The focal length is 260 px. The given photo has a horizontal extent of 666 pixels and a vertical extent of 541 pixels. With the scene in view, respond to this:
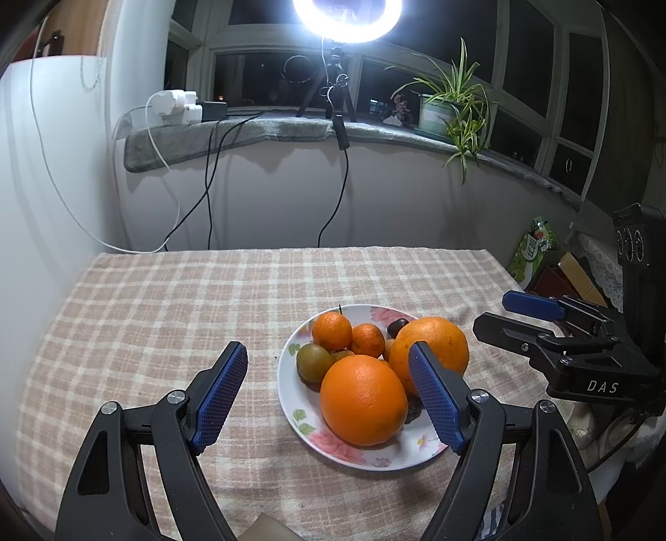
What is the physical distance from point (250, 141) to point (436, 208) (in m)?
0.461

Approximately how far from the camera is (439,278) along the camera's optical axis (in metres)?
0.397

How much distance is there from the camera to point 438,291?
1.212 ft

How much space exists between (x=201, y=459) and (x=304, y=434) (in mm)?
95

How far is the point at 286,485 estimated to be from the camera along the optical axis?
14.9cm

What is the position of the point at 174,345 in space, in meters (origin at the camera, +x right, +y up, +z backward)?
(-0.170, -0.077, -0.240)

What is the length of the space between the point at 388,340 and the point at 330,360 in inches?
2.99

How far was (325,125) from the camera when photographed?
42.4 cm

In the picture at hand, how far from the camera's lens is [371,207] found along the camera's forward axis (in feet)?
1.840

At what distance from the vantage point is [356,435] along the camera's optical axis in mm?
153

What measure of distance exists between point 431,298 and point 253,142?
405 millimetres

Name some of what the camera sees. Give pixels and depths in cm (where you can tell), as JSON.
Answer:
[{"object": "potted plant", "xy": [449, 107]}, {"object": "green-brown fruit", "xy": [315, 362], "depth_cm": 20.4}, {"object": "checked tablecloth", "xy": [167, 316], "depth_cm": 26.9}, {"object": "white flowered plate", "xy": [291, 395], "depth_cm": 19.2}]

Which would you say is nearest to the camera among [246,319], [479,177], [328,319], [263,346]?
[328,319]

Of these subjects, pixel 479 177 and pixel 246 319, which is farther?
pixel 479 177

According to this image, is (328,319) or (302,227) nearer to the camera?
(328,319)

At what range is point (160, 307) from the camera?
277 mm

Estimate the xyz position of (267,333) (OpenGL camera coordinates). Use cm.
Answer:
(-6.8, -6.4, -27.6)

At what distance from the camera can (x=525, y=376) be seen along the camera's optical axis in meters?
0.241
